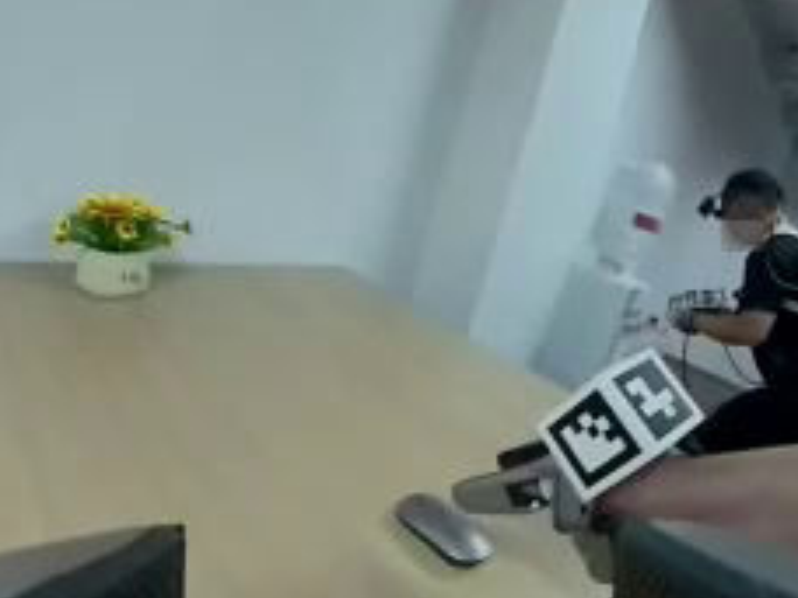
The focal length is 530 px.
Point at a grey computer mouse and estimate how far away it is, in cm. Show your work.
Pixel: (432, 515)
Endpoints: (408, 497), (481, 558)
Size in pixels = sqrt((481 - 408)**2 + (558 - 497)**2) = 95 px
Physical size ~ 9.4 cm
Depth = focal length * physical size / size in pixels = 530 * 9.4 / 95 = 52.4 cm
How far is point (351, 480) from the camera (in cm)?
55.6
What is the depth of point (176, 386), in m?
0.639
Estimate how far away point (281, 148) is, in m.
1.160
